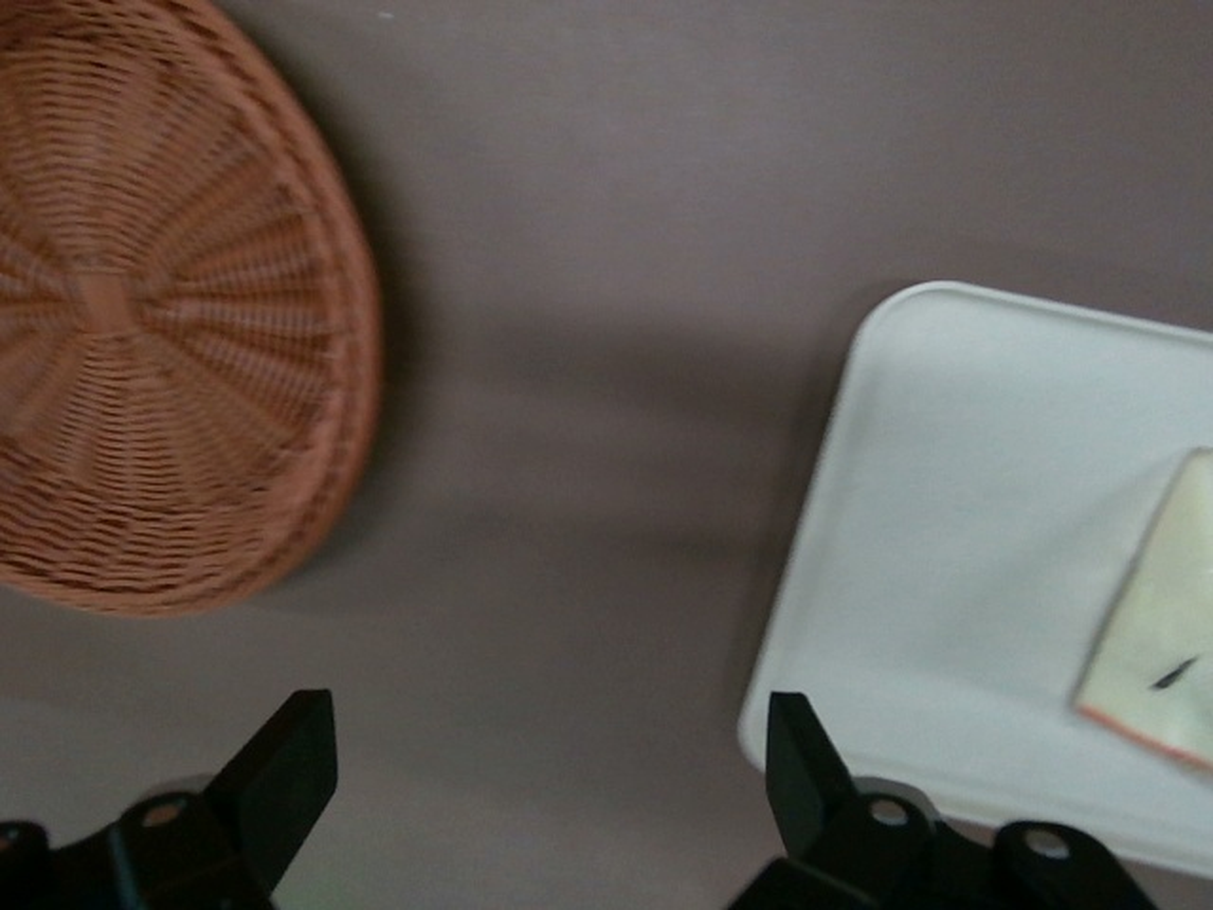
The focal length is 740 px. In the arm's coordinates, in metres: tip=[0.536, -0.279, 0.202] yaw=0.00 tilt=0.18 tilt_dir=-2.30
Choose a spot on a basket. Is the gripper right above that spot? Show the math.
Basket: at (192, 298)
Where the gripper would land: (635, 449)
Gap right in the picture ≈ -0.207 m
Gap up in the picture ≈ 0.072 m
Picture right, in the arm's axes = (cos(yaw), sin(yaw)) = (cos(0.00), sin(0.00)) = (1.000, 0.000)
Picture up, in the arm's axes = (-sin(yaw), cos(yaw)) = (0.000, 1.000)
Move = gap right · picture right + gap up · picture up = -0.207 · (1.000, 0.000) + 0.072 · (0.000, 1.000) = (-0.207, 0.072) m
New position = tip + move = (0.536, -0.279) + (-0.207, 0.072) = (0.329, -0.207) m
Length of the move = √((-0.207)² + 0.072²) = 0.219 m
Lined up (within 0.02 m)? 0.219 ≥ 0.02, so no
